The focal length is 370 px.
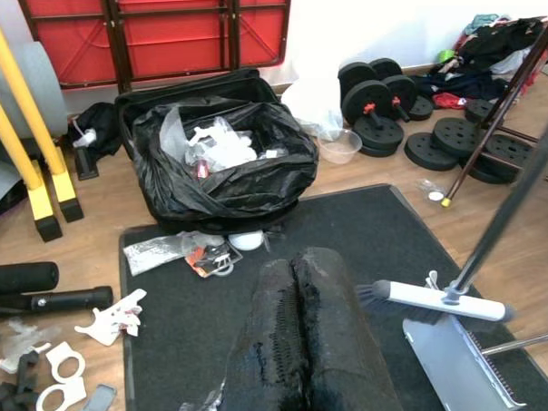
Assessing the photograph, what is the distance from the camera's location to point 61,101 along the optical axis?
1007 mm

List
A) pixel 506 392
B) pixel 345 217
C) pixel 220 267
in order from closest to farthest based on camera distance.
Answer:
pixel 506 392 < pixel 220 267 < pixel 345 217

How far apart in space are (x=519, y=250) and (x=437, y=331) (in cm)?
54.9

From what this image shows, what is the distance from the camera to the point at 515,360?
33.01 inches

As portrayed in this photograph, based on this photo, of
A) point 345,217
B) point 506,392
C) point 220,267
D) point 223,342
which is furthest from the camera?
point 345,217

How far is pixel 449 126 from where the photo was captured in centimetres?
138.0

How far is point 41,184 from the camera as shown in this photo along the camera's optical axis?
3.423 feet

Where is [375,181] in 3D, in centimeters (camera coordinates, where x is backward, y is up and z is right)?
(-123.4, 8.2, 33.7)

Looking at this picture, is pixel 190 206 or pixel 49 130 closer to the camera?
pixel 190 206

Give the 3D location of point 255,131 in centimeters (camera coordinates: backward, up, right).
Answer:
(-107.4, 21.7, -5.6)

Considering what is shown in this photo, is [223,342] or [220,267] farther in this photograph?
[220,267]

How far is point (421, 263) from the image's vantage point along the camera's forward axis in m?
1.00

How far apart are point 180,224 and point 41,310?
0.35 metres

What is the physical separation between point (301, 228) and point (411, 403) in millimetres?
501

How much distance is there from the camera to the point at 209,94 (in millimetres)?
1056

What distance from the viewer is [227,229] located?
0.94 meters

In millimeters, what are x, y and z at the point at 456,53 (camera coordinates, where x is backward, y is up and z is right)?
(-1641, 676, 813)

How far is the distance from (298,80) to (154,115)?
59.4 cm

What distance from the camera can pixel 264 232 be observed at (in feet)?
3.37

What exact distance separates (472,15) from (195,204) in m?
1.57

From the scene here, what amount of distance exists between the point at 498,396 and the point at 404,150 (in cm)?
92.2

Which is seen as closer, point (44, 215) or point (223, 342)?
point (223, 342)

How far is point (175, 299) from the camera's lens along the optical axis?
87.3 cm
